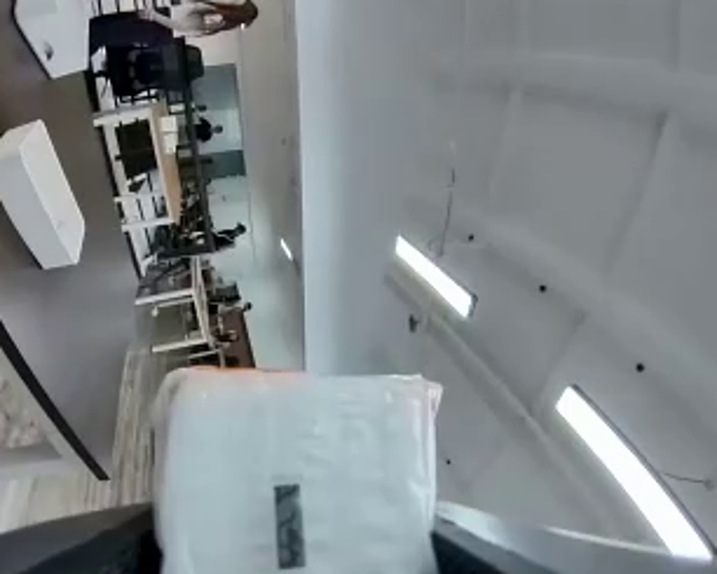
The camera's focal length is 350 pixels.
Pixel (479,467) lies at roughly 373 centimeters from the camera.
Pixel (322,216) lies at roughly 441 centimeters from the camera.
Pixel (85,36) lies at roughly 56 centimeters from the camera.
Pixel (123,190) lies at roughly 324 centimeters from the camera.
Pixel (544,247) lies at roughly 295 centimeters from the camera.
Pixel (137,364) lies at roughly 297 centimeters from the camera.
